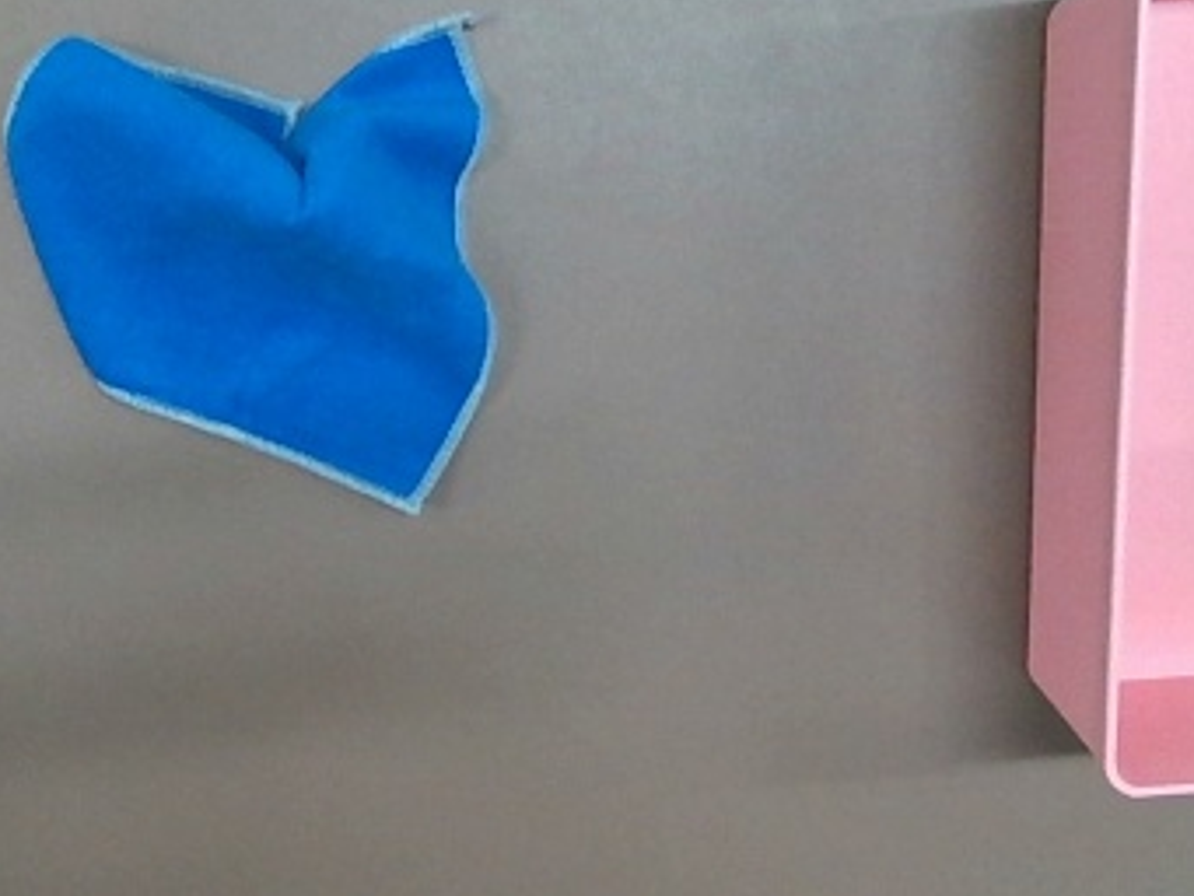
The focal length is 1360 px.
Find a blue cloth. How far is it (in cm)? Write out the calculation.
Pixel: (257, 264)
Edges: (49, 283), (462, 264)
Apparent size = sqrt((462 - 49)^2 + (283 - 264)^2) = 413 px
True size: about 17.7 cm
Distance = focal length * true size / apparent size = 1360 * 17.7 / 413 = 58.3 cm
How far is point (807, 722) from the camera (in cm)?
63.3
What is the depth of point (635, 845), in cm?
65.1
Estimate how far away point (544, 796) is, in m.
0.646
